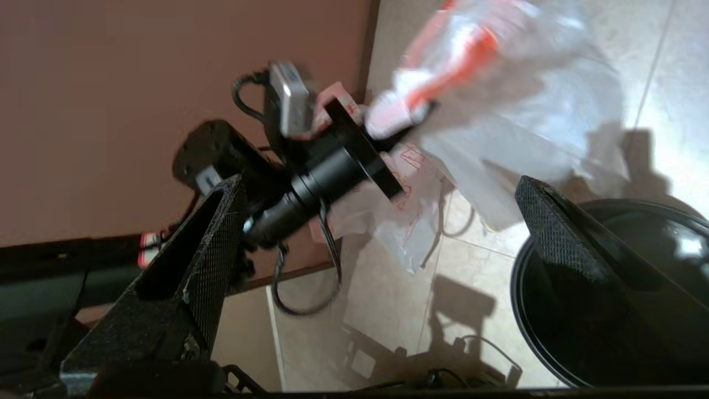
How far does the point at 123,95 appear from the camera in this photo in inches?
21.59

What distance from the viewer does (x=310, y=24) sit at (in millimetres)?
800

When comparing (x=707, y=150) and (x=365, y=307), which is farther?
(x=365, y=307)

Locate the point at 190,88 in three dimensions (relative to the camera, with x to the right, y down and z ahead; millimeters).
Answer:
(-285, -195, 627)

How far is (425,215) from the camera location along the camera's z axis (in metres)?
0.851

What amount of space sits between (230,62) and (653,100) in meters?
0.751

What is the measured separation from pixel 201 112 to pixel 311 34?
324 millimetres

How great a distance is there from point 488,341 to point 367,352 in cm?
35.8

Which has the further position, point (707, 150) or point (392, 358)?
point (392, 358)

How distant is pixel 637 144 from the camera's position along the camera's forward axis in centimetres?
61.7

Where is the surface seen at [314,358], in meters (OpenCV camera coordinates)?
(-0.123, 0.508, 1.148)

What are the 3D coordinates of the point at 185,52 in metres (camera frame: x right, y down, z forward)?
(-0.284, -0.250, 0.605)

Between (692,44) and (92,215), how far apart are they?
3.254ft

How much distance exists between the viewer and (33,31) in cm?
46.0

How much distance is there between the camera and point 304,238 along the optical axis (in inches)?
37.72

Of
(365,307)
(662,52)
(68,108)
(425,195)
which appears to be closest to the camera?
(68,108)

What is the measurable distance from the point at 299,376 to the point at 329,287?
35.2 centimetres

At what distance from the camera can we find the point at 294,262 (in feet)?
3.086

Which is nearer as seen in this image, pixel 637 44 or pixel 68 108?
pixel 68 108

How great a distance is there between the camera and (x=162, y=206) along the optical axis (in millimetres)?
632

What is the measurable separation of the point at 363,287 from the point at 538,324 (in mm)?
565

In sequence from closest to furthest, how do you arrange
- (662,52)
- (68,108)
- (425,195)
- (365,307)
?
(68,108), (662,52), (425,195), (365,307)

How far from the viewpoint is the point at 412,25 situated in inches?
34.90
